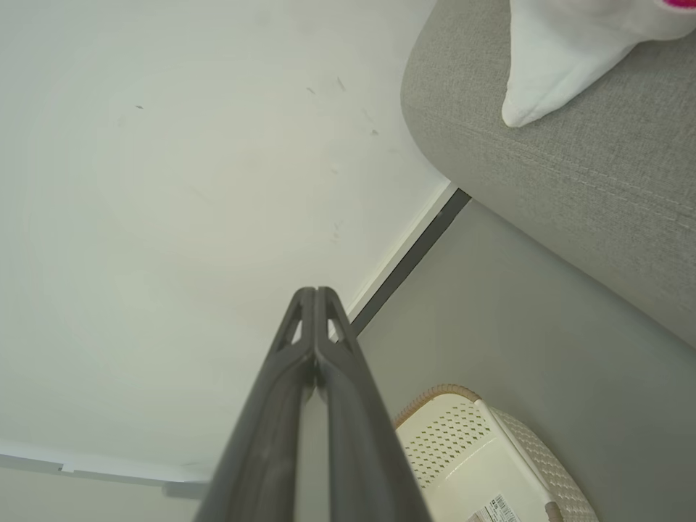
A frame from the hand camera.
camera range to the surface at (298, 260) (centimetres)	69.7
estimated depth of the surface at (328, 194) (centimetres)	64.1
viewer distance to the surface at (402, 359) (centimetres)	70.6
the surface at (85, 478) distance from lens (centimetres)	78.7
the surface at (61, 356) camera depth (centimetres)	67.6
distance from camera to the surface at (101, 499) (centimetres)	77.3
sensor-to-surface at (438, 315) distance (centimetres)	67.5
